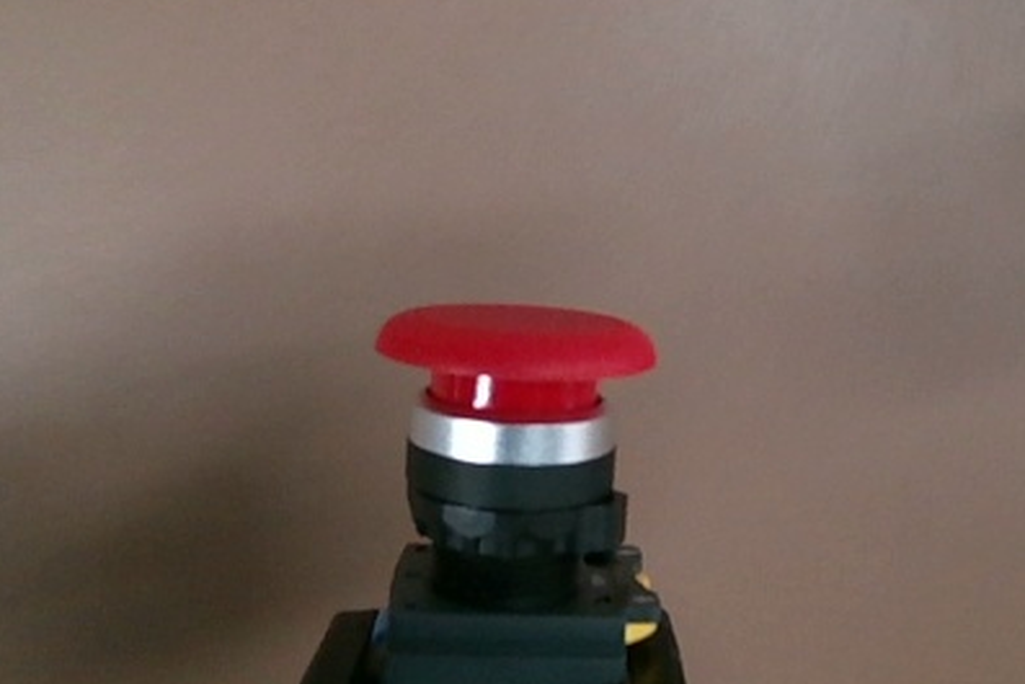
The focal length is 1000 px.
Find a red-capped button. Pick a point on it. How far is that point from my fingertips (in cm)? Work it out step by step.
Where the fingertips would meet: pixel (500, 661), depth ≈ 16.4 cm
Red-capped button: pixel (504, 360), depth ≈ 13.0 cm
Ahead = object depth − fingertip depth = 13.0 − 16.4 = -3.4 cm
Right of the fingertips ≈ 0.3 cm
Down from the fingertips ≈ -5.2 cm
Straight-line distance = √(ahead² + right² + down²) = √((-3.4)² + 0.3² + (-5.2)²) = 6.2 cm
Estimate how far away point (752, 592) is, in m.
0.352
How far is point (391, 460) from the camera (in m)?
0.340
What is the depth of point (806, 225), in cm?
33.1
